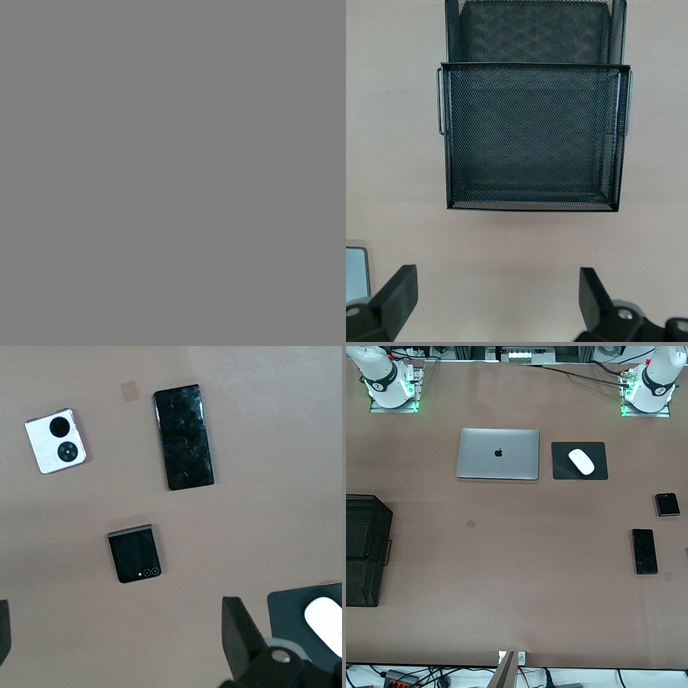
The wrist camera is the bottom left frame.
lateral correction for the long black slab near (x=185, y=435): right
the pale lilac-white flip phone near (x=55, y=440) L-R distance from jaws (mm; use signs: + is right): -121
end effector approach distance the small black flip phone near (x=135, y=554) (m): 0.399
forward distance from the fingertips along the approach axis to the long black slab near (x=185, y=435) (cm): 40.6
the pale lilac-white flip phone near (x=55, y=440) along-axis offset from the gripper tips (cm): 40.4
